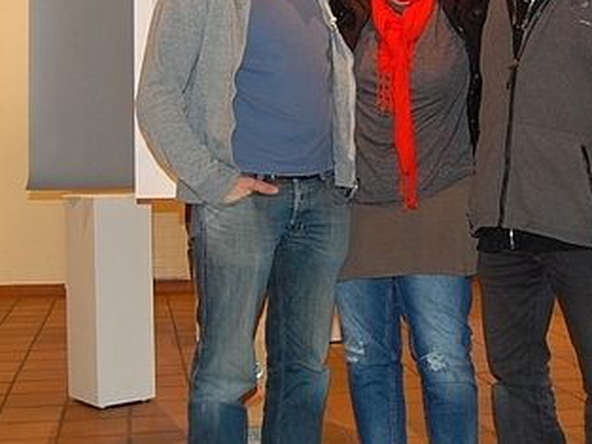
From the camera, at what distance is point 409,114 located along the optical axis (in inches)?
97.7

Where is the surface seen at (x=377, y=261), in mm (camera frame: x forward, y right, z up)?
(2527, 188, -91)

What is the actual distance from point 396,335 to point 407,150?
0.46 meters

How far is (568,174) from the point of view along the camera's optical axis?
230 centimetres

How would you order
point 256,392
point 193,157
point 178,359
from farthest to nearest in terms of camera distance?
point 178,359 > point 256,392 > point 193,157

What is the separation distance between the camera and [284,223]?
7.96ft

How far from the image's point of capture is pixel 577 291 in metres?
2.34

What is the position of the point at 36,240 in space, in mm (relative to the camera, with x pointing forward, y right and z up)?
(7558, -1755, -123)

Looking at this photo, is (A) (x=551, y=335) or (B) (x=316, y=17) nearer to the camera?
(B) (x=316, y=17)

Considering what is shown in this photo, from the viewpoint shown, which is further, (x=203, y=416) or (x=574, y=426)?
(x=574, y=426)

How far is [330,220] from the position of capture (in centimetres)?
247

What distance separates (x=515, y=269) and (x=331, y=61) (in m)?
0.62

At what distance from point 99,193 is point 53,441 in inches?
51.3

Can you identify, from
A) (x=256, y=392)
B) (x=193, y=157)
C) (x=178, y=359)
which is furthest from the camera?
(x=178, y=359)

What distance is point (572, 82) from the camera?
2.30 m

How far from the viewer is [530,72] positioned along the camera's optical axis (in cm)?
233

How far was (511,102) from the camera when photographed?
236 centimetres

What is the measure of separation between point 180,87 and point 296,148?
282 millimetres

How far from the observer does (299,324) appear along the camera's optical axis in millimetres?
2511

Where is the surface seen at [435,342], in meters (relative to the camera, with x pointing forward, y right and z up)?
(2.55, 0.33, -0.28)

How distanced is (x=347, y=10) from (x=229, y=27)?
0.34m

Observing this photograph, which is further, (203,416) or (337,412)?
(337,412)

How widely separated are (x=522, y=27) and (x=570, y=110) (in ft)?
0.71
